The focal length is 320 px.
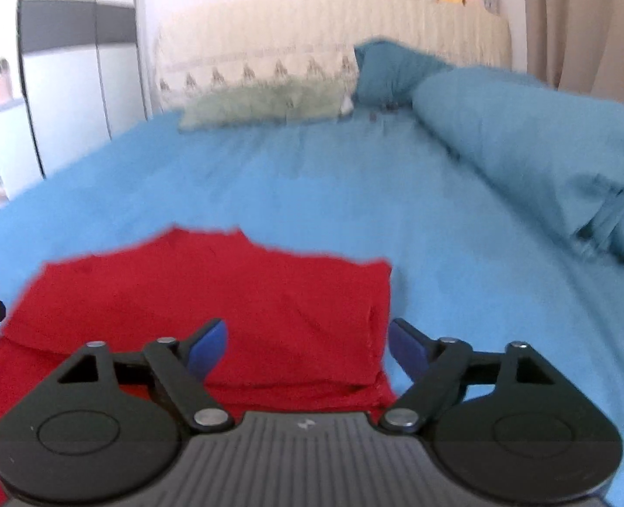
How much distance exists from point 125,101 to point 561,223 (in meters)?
1.793

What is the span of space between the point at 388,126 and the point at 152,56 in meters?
1.345

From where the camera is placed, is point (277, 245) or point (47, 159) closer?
point (277, 245)

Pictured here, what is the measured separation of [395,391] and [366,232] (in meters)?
0.234

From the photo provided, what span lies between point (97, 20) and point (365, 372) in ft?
5.711

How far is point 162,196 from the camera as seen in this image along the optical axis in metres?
0.568

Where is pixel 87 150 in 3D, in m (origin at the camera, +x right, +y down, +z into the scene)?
(-0.965, -0.447, 1.094)

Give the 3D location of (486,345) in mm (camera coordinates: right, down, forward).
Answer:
(141, 74, 226)

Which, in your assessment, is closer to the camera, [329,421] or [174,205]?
[329,421]

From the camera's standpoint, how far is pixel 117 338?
24.4cm

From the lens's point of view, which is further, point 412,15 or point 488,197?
point 412,15

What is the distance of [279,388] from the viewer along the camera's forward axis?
20.5cm

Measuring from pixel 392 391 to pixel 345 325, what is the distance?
0.067 m

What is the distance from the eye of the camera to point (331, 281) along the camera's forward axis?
0.975 ft

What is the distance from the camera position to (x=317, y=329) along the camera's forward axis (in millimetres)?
249

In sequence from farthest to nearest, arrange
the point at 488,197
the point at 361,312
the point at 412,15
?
the point at 412,15 → the point at 488,197 → the point at 361,312

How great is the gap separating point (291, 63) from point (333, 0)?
1.253ft

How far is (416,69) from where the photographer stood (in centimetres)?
112.5

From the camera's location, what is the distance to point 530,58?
0.885 metres

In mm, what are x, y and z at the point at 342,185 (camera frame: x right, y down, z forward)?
(53, -118, 550)

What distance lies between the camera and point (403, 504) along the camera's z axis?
0.121 ft

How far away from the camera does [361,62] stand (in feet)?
4.040

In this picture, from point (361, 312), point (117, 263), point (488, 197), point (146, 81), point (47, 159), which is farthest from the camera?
point (146, 81)
